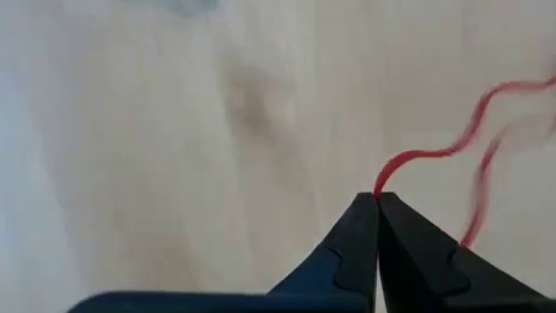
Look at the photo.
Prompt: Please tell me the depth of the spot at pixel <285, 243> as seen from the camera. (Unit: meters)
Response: Approximately 0.250 m

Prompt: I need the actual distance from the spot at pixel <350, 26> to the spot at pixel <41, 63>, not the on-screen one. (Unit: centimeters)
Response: Approximately 20.3 cm

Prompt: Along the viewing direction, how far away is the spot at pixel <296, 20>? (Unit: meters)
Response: Approximately 0.216 m

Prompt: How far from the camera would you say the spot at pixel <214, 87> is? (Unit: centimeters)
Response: Approximately 24.0 cm

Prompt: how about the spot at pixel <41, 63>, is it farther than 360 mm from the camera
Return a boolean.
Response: False

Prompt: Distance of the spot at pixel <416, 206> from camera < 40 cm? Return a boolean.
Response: True

